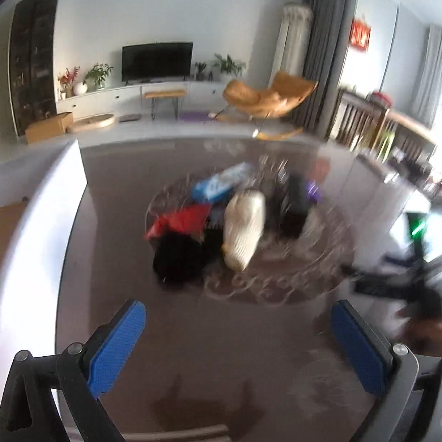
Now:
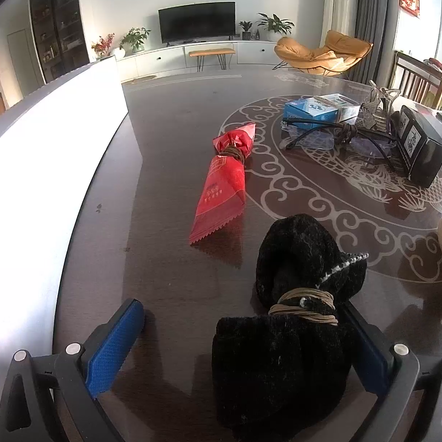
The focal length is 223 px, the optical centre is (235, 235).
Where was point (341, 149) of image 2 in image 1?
hidden
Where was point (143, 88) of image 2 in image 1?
[99, 155]
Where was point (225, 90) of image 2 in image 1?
[159, 165]
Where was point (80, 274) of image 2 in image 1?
[69, 305]
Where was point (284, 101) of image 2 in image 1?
[200, 176]
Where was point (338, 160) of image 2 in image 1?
hidden
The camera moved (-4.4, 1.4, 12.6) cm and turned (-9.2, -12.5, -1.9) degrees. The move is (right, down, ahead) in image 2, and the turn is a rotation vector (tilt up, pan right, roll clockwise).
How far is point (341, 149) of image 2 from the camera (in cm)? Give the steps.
Same point in image 1: hidden, so can't triangulate
Estimated depth ≈ 20.5 cm
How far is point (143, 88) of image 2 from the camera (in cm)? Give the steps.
Same point in image 1: (99, 155)
Lens distortion: too large to triangulate
Estimated depth ≈ 36.4 cm
